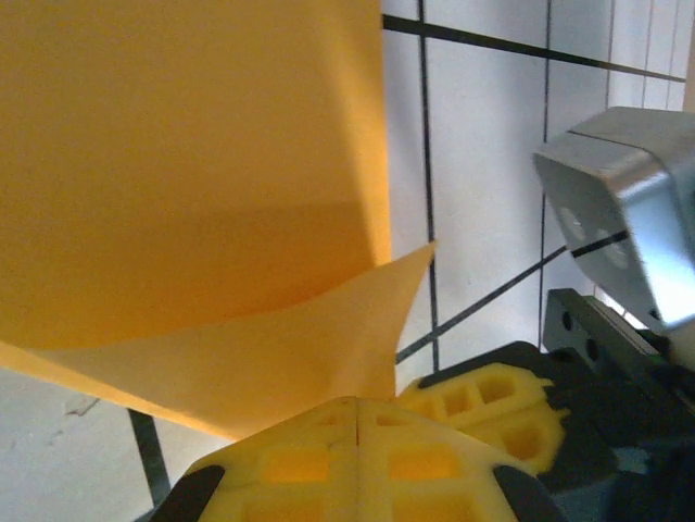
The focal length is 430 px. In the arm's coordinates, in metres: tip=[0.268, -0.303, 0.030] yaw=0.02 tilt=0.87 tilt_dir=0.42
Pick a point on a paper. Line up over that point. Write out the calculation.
Paper: at (196, 162)
Where the gripper would land: (304, 397)
Gap right in the picture ≈ -0.022 m
Gap up in the picture ≈ 0.054 m
Picture right, in the arm's axes = (cos(yaw), sin(yaw)) = (cos(0.02), sin(0.02)) = (1.000, 0.020)
Picture up, in the arm's axes = (-sin(yaw), cos(yaw)) = (-0.020, 1.000)
Move = gap right * picture right + gap up * picture up = -0.022 * (1.000, 0.020) + 0.054 * (-0.020, 1.000) = (-0.023, 0.054) m
Goal = tip + move = (0.268, -0.303) + (-0.023, 0.054) = (0.245, -0.249) m
Distance to move = sqrt((-0.023)^2 + 0.054^2) = 0.059 m
Lined up to begin with (within 0.02 m)? 0.059 >= 0.02, so no
